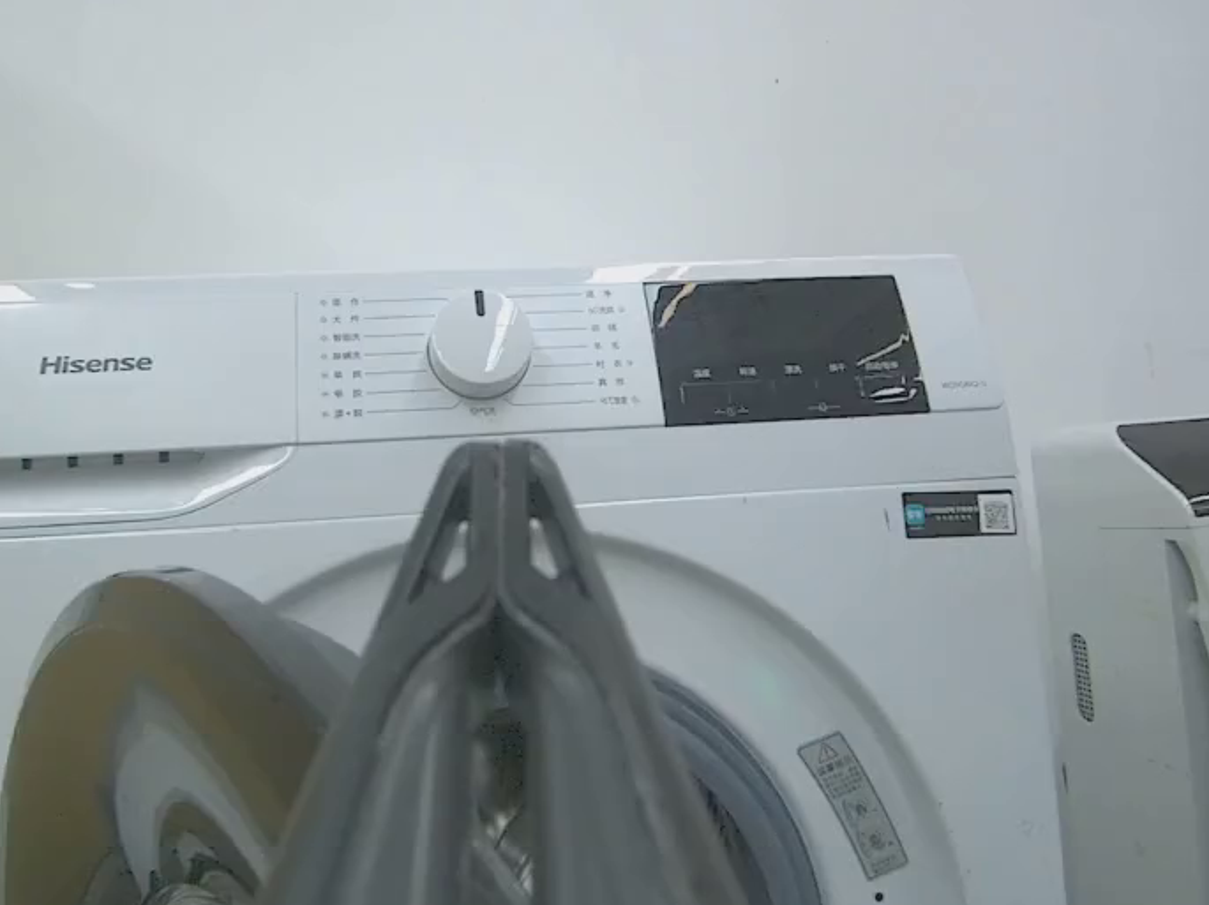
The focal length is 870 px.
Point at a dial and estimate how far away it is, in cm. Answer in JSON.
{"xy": [479, 344], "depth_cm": 46.6}
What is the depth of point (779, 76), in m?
0.958
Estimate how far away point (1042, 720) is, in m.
0.457
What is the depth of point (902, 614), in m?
0.460
